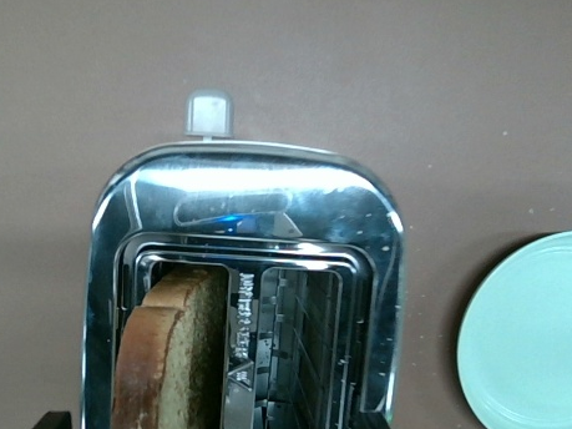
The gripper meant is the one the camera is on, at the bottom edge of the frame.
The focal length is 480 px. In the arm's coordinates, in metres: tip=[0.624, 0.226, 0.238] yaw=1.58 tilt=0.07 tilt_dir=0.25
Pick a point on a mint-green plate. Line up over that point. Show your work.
Mint-green plate: at (548, 358)
Spot straight below the gripper: (222, 350)
Error right in the image ≈ 0.277 m
Error up in the image ≈ -0.088 m
Image right, in the arm's axes = (cos(yaw), sin(yaw)) = (cos(1.58), sin(1.58)) = (-0.009, 1.000)
Image up, in the arm's axes = (-sin(yaw), cos(yaw)) = (-1.000, -0.009)
Move = error right × image right + error up × image up = 0.277 × (-0.009, 1.000) + (-0.088) × (-1.000, -0.009) = (0.086, 0.278) m
Goal = tip + move = (0.624, 0.226) + (0.086, 0.278) = (0.710, 0.504) m
Length of the move = √(0.086² + 0.278²) = 0.291 m
Lined up before moving (within 0.02 m)? 0.291 ≥ 0.02, so no
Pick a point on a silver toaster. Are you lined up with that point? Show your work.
Silver toaster: at (302, 227)
Spot straight below the gripper: (222, 350)
Error right in the image ≈ 0.038 m
Error up in the image ≈ 0.057 m
Image right, in the arm's axes = (cos(yaw), sin(yaw)) = (cos(1.58), sin(1.58)) = (-0.009, 1.000)
Image up, in the arm's axes = (-sin(yaw), cos(yaw)) = (-1.000, -0.009)
Move = error right × image right + error up × image up = 0.038 × (-0.009, 1.000) + 0.057 × (-1.000, -0.009) = (-0.057, 0.037) m
Goal = tip + move = (0.624, 0.226) + (-0.057, 0.037) = (0.567, 0.263) m
Length of the move = √((-0.057)² + 0.037²) = 0.068 m
Lined up (within 0.02 m)? 0.068 ≥ 0.02, so no
